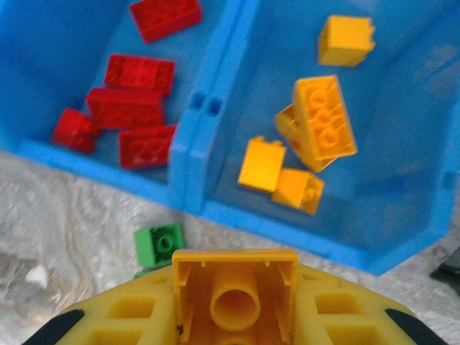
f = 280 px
the yellow lego at column 346, row 42, width 5.2 centimeters
Tell me the distance from the viewpoint to the blue container at column 385, row 205. 20.6 centimeters
Q: distance between the yellow lego at column 346, row 42 and the blue container at column 385, row 205? 15.2 centimeters
